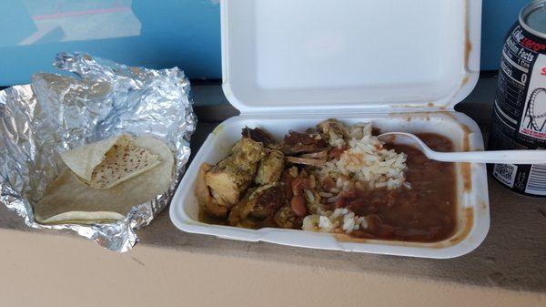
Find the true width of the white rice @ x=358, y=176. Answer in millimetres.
62 mm

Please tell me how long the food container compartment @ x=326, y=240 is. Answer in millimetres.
213 mm

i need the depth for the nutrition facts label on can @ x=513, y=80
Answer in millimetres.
404 mm

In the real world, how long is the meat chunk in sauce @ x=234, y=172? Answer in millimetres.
52 mm

